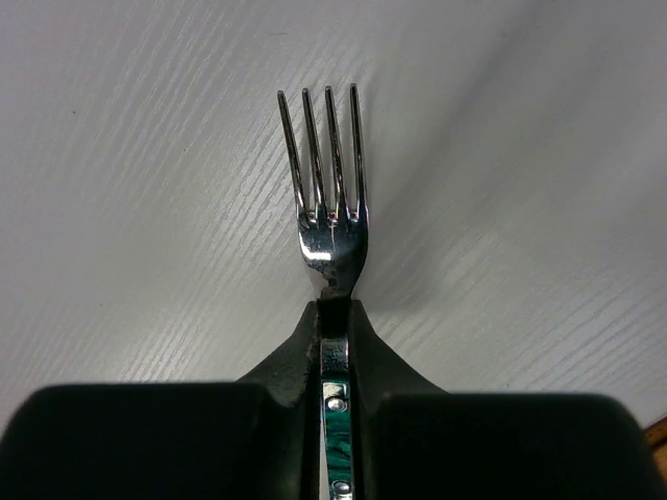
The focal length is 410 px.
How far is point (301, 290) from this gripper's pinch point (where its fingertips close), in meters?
0.013

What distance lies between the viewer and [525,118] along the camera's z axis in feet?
0.395

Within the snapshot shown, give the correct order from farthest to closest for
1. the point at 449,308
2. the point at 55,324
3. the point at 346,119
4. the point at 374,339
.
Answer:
the point at 55,324, the point at 449,308, the point at 346,119, the point at 374,339

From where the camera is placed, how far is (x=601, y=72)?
0.372ft

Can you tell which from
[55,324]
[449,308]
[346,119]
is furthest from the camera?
[55,324]

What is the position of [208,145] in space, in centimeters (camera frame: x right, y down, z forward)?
(-4.3, -3.5, 13.4)

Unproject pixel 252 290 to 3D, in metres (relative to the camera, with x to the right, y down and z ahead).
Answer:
(-0.032, 0.014, 0.153)

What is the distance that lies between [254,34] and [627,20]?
103 millimetres

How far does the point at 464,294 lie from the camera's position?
0.144 m

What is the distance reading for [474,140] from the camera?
12.4cm

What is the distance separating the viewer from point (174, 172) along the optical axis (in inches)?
5.49

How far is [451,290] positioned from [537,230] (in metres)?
0.034

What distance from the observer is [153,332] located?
16.7cm

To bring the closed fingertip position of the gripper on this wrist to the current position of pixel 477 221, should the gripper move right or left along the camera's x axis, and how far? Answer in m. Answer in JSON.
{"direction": "right", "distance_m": 0.047}

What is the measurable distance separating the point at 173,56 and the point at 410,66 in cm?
7.3

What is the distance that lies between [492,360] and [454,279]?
37 millimetres

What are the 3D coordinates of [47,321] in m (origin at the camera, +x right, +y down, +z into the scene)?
(-0.124, 0.029, 0.171)

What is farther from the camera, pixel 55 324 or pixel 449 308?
pixel 55 324

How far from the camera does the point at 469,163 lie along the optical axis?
127 millimetres

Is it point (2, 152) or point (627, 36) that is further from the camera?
point (2, 152)

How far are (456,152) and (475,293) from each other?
5.0 centimetres

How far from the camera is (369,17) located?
115mm

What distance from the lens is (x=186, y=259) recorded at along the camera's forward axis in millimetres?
152

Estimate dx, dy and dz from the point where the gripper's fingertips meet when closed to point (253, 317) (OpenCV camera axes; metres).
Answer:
(-0.031, 0.007, 0.009)

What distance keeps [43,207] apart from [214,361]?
0.087 meters

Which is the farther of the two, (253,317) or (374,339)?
(253,317)

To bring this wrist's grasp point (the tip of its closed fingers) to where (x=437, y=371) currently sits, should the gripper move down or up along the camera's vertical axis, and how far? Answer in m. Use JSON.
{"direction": "down", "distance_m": 0.027}
